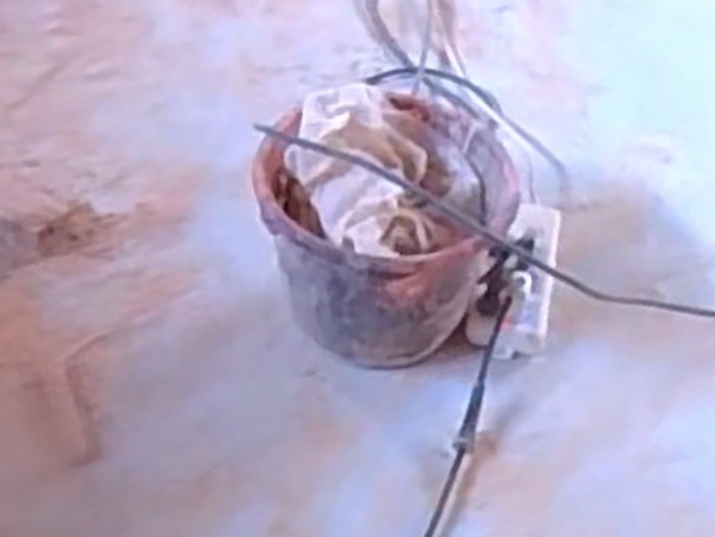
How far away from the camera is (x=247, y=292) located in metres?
1.104

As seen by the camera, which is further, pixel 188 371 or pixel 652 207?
pixel 652 207

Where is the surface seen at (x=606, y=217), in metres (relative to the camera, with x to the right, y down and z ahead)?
(0.280, -0.058, 1.236)

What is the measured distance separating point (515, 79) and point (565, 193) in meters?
0.245

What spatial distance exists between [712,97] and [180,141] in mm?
666

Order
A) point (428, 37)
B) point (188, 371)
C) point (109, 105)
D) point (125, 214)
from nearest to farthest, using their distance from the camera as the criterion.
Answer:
point (188, 371), point (125, 214), point (109, 105), point (428, 37)

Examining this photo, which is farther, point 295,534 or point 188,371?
point 188,371

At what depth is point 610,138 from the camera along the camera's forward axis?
1.302 m

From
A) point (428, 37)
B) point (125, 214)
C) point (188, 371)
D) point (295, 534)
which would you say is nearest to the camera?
point (295, 534)

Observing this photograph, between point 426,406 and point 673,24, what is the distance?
790 millimetres

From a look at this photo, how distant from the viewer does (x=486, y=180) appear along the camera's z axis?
1.028 meters

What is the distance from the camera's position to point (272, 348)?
105.8cm

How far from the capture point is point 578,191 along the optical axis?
4.116ft

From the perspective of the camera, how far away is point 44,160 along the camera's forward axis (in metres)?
1.260

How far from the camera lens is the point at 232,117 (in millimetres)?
1327

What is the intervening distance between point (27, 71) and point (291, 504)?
2.345ft

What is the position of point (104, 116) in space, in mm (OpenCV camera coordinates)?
(-305, -185, 1341)

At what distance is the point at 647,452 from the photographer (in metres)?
1.005

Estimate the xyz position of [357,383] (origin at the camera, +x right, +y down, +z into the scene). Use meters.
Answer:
(0.000, 0.106, 1.042)

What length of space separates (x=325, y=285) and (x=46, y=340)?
289 millimetres

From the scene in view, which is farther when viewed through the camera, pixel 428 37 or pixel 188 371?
pixel 428 37

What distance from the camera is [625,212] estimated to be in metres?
1.244

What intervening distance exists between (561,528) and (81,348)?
0.465 metres
